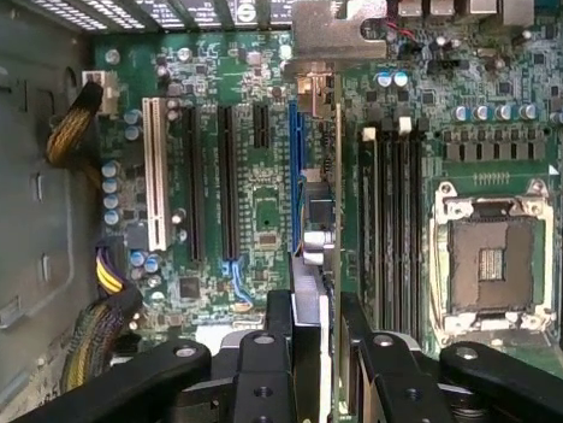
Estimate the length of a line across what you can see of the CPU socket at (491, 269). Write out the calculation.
Actual span: about 8.3 cm
Endpoints: (490, 196), (493, 335)
Apparent span = sqrt((493 - 490)^2 + (335 - 196)^2) = 139 px
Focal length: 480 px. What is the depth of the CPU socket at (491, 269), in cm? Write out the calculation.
Distance = focal length * actual span / apparent span = 480 * 8.3 / 139 = 28.7 cm
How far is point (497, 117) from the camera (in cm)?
27.8
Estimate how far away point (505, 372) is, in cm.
9.3
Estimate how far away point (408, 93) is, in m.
0.277
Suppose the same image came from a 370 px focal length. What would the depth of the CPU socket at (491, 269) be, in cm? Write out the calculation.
Distance = focal length * actual span / apparent span = 370 * 8.3 / 139 = 22.1 cm
